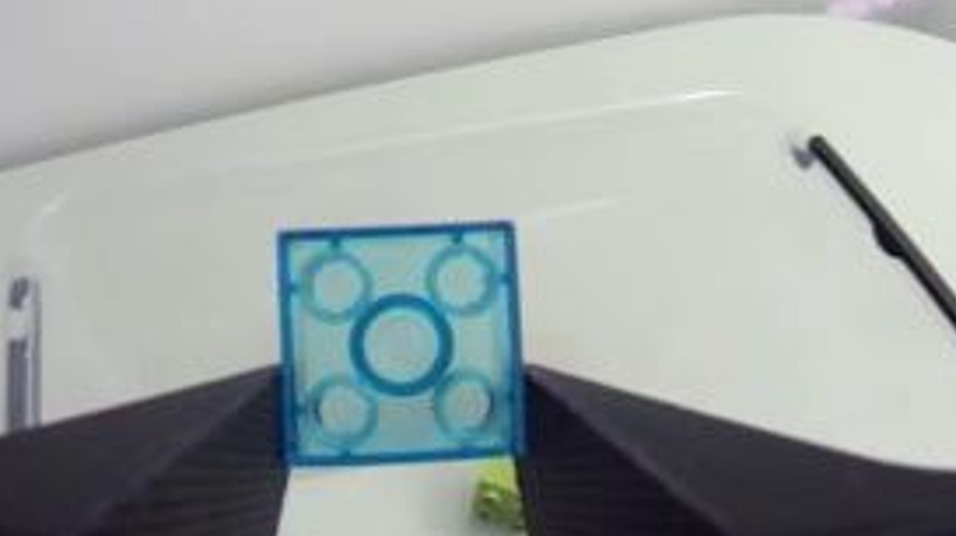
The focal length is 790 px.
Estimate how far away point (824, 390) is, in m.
0.391
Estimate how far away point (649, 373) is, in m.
0.402
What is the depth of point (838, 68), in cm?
64.3
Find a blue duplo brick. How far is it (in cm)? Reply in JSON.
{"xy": [404, 334], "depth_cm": 10.1}
